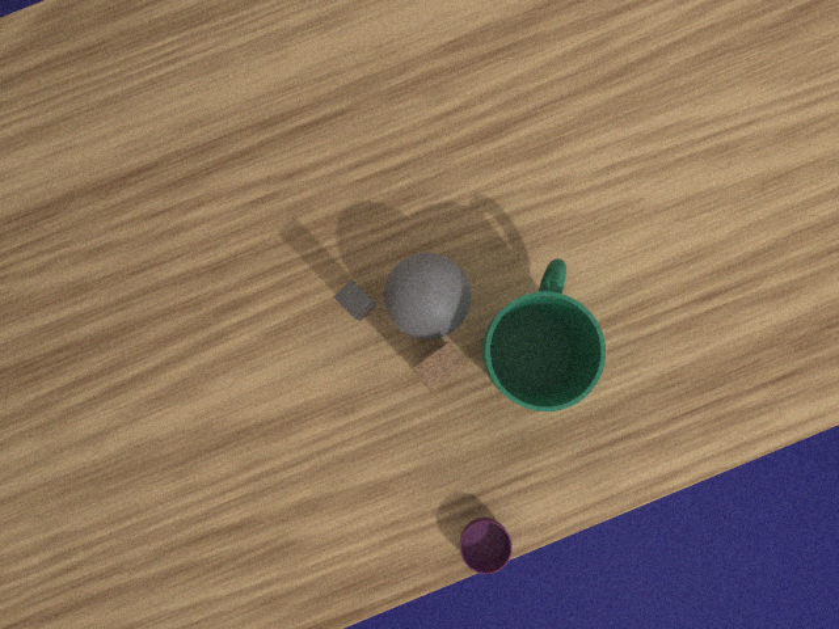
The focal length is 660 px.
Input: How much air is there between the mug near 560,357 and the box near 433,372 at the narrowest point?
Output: 13 millimetres
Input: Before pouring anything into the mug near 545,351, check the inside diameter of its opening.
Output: 76 millimetres
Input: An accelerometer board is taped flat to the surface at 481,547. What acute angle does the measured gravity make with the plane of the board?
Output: 90°
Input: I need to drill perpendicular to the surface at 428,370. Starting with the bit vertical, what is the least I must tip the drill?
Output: 0°
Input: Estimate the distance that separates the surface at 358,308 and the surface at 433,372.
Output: 71 millimetres
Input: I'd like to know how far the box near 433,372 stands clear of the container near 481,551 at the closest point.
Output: 109 millimetres
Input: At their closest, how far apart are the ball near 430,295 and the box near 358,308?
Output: 7 millimetres
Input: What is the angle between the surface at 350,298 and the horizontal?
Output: 0°
